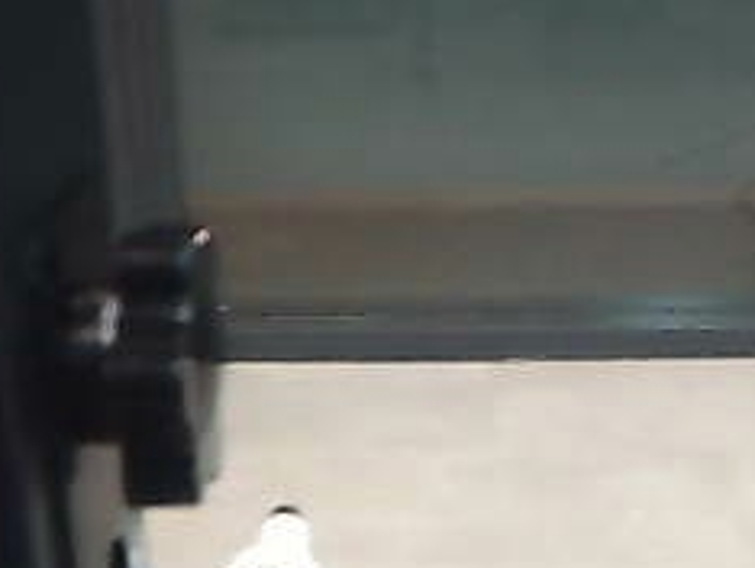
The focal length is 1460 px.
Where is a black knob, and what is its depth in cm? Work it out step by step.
Location: (143, 337)
Opposite edges: (138, 231), (156, 502)
Size in pixels = sqrt((156 - 138)^2 + (502 - 231)^2) = 272 px
Physical size ≈ 2.1 cm
Depth = focal length * physical size / size in pixels = 1460 * 2.1 / 272 = 11.3 cm
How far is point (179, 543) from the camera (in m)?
1.73
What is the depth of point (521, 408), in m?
2.06
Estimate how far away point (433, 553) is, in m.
1.73
